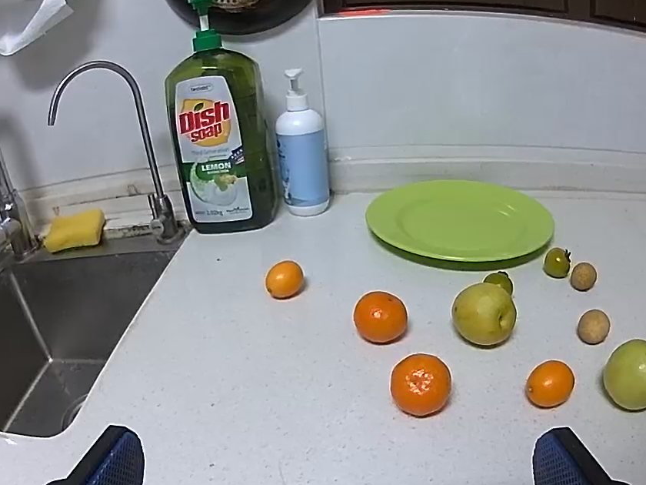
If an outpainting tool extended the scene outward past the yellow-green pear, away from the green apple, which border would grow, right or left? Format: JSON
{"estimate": "left"}
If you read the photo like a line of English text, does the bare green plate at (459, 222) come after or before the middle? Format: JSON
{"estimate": "after"}
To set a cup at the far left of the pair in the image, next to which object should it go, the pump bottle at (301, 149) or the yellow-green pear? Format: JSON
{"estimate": "the pump bottle"}
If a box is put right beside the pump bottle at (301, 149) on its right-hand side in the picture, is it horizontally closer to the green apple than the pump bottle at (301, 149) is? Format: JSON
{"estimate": "yes"}
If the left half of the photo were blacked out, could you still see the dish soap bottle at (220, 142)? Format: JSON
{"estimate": "no"}
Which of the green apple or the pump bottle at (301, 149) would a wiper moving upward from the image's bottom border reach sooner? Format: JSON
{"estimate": "the green apple"}
